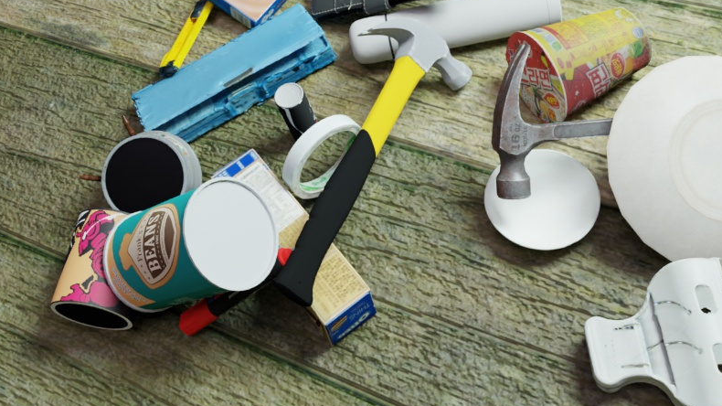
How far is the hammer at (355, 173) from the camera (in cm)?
80.1
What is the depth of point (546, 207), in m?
0.778
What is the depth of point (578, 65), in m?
0.779
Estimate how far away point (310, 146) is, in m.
0.831
